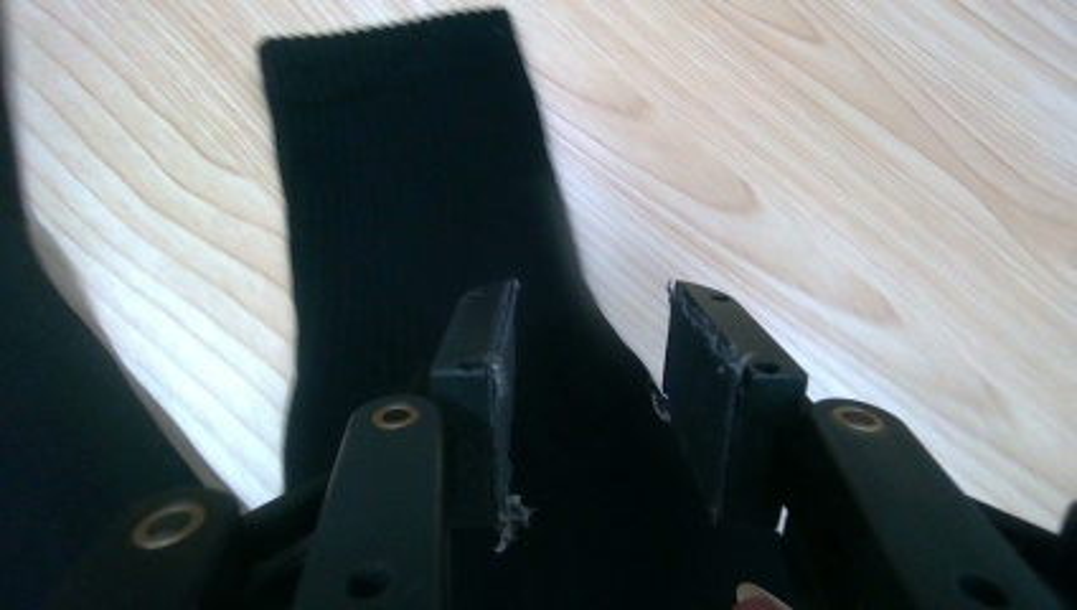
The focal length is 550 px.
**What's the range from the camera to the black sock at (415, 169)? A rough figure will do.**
15 cm

